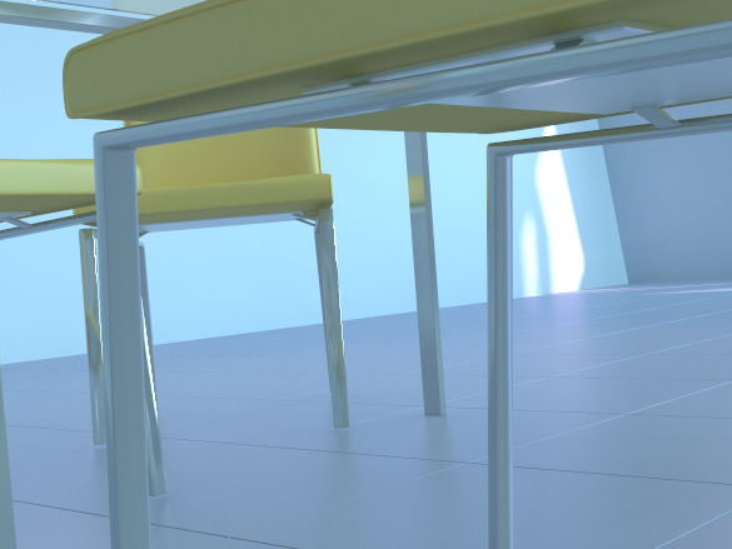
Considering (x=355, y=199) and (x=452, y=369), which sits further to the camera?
(x=355, y=199)

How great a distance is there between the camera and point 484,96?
0.62 meters

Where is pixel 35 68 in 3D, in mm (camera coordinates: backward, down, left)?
(-3752, -709, 1130)

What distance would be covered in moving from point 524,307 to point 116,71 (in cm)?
429

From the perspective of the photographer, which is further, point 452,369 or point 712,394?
point 452,369

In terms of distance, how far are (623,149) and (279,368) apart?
419cm

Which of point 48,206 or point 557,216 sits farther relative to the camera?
point 557,216

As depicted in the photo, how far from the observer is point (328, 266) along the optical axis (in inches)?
64.8

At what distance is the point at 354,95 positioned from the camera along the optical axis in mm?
480

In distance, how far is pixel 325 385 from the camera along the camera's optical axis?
2258mm

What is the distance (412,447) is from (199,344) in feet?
8.26

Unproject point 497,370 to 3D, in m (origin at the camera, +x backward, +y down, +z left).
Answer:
(-0.88, 0.08, -0.10)

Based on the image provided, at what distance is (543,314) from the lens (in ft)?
13.6

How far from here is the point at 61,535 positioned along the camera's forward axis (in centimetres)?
106

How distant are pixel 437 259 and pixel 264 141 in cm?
329

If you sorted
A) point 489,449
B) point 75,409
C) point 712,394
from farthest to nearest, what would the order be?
point 75,409
point 712,394
point 489,449

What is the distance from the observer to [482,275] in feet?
18.1

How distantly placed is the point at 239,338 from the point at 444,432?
2.58 m

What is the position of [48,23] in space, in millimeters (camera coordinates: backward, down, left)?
(-1221, -280, 353)

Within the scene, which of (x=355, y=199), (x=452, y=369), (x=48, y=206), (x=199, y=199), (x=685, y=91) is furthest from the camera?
(x=355, y=199)

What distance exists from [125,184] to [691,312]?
3.31 metres

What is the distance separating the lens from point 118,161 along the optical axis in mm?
608

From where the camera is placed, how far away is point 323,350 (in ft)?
10.5
